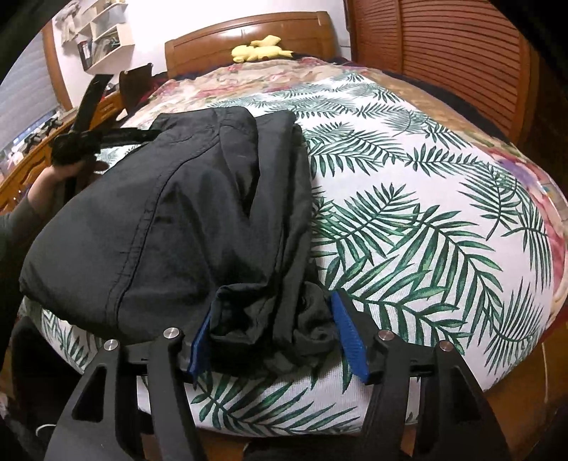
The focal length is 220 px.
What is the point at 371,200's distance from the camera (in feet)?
0.61

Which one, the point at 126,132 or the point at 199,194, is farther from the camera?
the point at 126,132

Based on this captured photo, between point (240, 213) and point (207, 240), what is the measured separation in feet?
0.09

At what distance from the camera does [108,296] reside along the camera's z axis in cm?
10.0

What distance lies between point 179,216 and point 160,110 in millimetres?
1051

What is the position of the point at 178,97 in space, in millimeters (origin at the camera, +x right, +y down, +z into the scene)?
(-592, -819, 1001)

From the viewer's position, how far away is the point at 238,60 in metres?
1.23

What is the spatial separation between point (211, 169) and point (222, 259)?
0.07 m

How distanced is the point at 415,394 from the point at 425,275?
7.6cm

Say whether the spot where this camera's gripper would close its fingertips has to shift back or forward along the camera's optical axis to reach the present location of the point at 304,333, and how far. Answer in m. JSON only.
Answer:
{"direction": "back", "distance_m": 0.023}

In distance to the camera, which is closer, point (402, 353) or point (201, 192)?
point (402, 353)

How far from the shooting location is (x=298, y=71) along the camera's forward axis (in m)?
0.95

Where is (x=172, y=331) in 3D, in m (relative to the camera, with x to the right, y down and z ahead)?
(-0.044, 0.039, 0.076)

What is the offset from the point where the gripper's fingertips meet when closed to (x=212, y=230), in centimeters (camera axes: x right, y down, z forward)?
(-4.1, -4.0, 0.1)

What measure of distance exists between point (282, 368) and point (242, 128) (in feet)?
0.65

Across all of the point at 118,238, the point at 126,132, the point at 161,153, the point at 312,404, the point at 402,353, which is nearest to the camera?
the point at 402,353

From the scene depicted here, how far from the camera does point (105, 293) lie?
10.1cm

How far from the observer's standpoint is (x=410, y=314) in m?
0.10

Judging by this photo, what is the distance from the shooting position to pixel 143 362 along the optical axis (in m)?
0.06

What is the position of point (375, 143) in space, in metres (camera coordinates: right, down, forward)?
(0.134, -0.127, 0.260)

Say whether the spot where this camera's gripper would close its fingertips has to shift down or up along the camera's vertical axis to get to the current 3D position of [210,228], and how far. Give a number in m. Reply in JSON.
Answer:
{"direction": "up", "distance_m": 0.041}

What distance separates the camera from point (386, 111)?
1.045 feet

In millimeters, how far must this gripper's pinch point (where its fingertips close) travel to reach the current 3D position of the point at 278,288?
14

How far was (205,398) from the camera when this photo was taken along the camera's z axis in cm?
10.9

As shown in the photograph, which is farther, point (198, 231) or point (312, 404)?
point (198, 231)

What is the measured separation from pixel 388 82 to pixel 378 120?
291 mm

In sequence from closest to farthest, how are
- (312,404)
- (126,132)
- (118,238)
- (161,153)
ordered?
(312,404) → (118,238) → (161,153) → (126,132)
